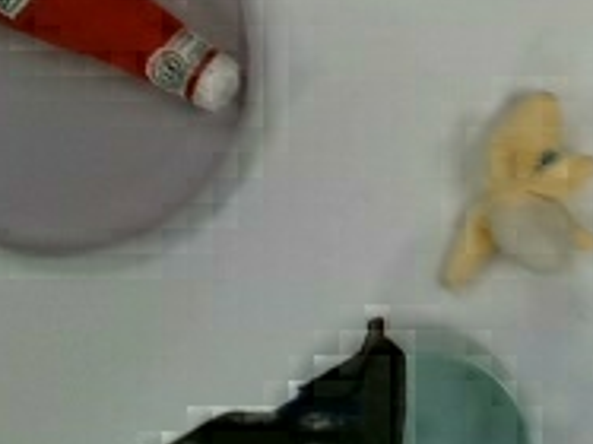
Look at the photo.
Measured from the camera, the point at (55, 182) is 61.0 centimeters away.
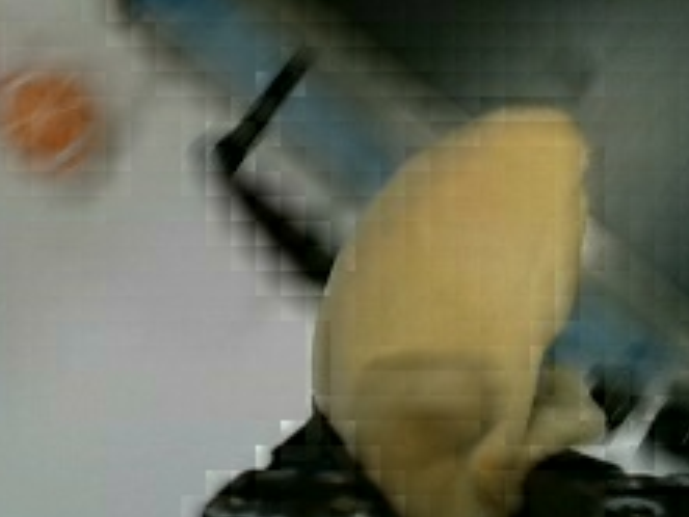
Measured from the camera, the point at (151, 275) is 52.7 centimeters away.
